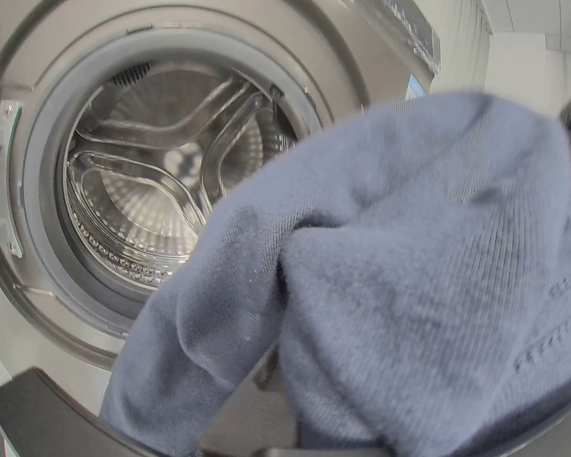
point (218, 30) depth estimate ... 12.8 centimetres.
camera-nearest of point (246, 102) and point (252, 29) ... Point (252, 29).
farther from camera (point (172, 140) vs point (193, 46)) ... Point (172, 140).
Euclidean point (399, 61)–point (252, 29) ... 20.0 centimetres.
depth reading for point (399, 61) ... 20.4 centimetres.
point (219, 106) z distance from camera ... 40.8 centimetres.
